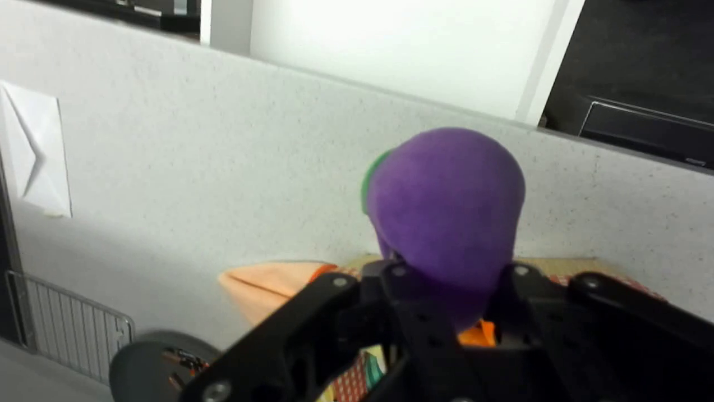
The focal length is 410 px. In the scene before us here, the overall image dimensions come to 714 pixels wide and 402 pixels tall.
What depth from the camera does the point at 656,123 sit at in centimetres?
37.9

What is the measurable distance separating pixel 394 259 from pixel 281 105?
0.310 meters

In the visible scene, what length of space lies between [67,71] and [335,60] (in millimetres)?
313

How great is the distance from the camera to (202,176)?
471 mm

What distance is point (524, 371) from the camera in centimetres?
8.9

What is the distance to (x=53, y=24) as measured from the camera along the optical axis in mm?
458

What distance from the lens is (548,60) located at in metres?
0.389

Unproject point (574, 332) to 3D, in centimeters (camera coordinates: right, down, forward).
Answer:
(4.9, 2.9, 9.2)

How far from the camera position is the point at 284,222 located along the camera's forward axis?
0.461m

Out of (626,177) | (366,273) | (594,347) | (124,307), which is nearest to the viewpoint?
(594,347)

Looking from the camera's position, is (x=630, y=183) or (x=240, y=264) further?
(x=240, y=264)

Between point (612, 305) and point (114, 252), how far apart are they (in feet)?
1.972

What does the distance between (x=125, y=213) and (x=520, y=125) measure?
0.474m

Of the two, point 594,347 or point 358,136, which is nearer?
point 594,347

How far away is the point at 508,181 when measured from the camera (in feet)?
0.451

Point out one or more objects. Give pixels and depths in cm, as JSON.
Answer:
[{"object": "drawer", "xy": [413, 44], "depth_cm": 50.5}]

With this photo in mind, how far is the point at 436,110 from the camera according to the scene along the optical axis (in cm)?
36.9

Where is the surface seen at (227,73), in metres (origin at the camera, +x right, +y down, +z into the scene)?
(-0.131, -0.129, 0.417)
